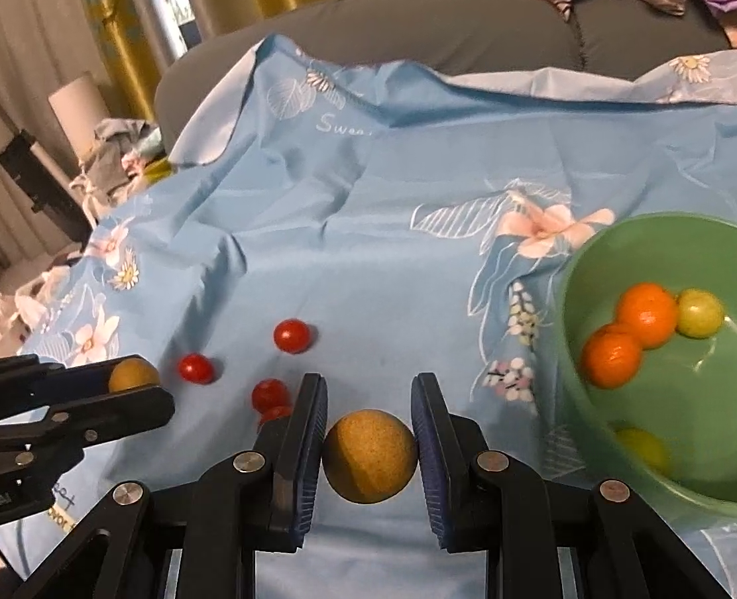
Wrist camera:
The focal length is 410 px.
need distance the similar yellow-brown fruit at (370,459) to the bowl at (703,224)
In centimeters, please. 27.0 cm
what is distance of the bowl at (703,224) to the camera
In centimeters, please. 20.8 cm
What's the camera's distance to the similar yellow-brown fruit at (370,459)? In centimeters, please. 9.9 cm
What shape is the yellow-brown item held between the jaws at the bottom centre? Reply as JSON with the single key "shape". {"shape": "round"}
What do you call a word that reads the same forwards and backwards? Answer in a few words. A palindrome
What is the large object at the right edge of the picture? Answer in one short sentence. It is a green bowl with some fruit in it.
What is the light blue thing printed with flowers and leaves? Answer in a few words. A floral cloth
